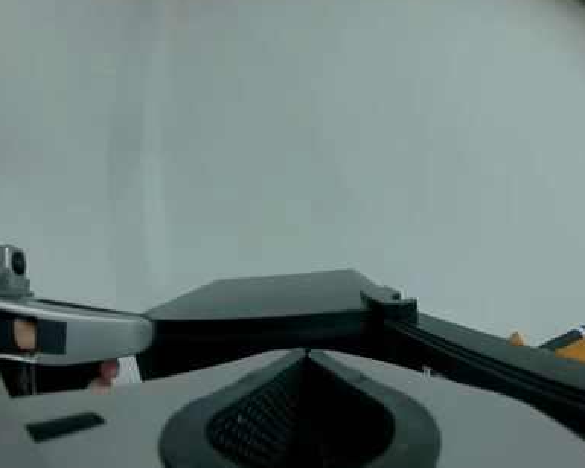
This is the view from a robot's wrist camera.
### please estimate depth for point (230, 249)
1. 33.5 cm
2. 62.1 cm
3. 115.1 cm
2. 62.1 cm

### i need the depth for point (460, 333)
1. 23.7 cm
2. 15.1 cm
2. 15.1 cm

### Find the distance between point (157, 256) and point (460, 333).
1. 38.2 cm
2. 20.7 cm
3. 130.2 cm
4. 70.6 cm
4. 70.6 cm

